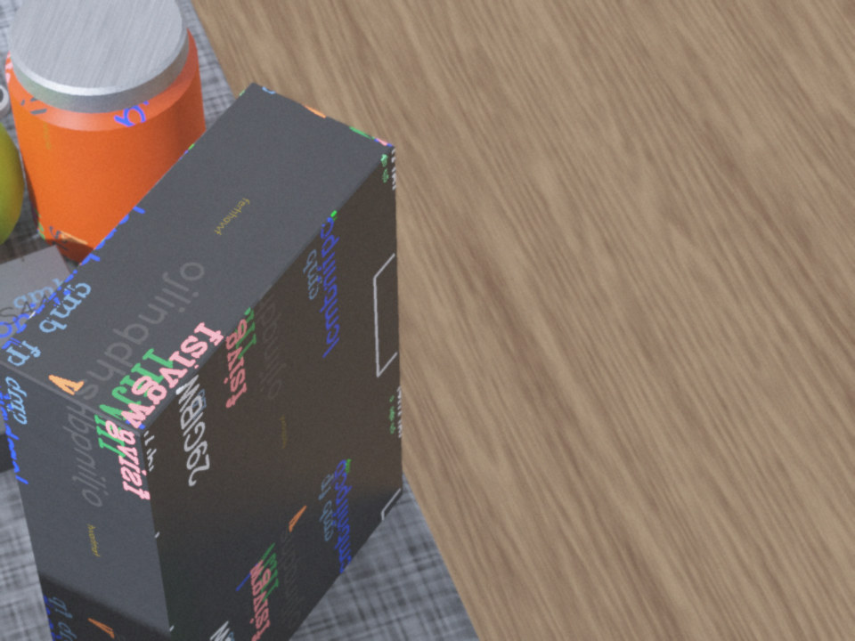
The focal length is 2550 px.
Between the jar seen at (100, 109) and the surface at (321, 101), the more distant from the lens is the surface at (321, 101).
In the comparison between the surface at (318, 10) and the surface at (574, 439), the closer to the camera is the surface at (574, 439).
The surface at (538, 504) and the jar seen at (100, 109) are 0.96 metres apart.
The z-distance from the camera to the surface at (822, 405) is 2.04 metres.
